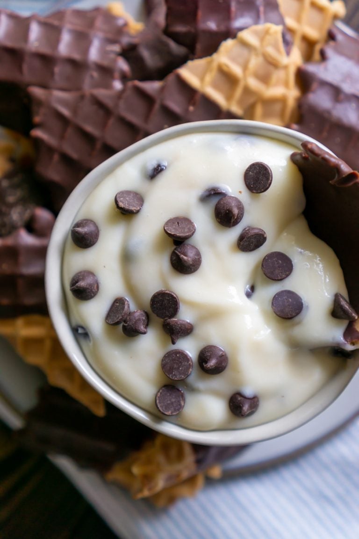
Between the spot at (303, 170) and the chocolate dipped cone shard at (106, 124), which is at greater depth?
The chocolate dipped cone shard at (106, 124).

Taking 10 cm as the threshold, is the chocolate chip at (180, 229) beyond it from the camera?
Yep.

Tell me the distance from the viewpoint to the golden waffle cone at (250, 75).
27.3 cm.

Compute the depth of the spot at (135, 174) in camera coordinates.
23.8 cm.

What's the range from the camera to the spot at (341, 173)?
21.6 cm.

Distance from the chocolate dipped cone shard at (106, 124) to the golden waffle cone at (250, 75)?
5.6 cm.

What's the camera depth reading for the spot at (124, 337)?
23.5 cm.

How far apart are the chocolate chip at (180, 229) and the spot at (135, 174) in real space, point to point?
2.6 cm.

